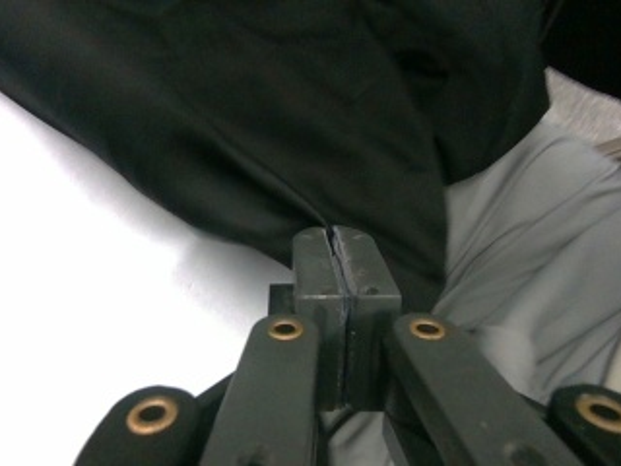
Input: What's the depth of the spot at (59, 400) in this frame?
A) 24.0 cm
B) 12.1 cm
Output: B
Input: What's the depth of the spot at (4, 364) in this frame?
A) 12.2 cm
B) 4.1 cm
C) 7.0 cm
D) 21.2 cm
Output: A
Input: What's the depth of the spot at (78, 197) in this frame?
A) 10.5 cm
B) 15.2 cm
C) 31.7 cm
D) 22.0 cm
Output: B
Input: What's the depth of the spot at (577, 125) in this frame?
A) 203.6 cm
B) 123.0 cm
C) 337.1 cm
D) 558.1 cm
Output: B
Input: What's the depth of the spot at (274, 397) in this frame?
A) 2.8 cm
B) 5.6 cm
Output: B
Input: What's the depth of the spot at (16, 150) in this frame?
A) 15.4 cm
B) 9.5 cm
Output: A
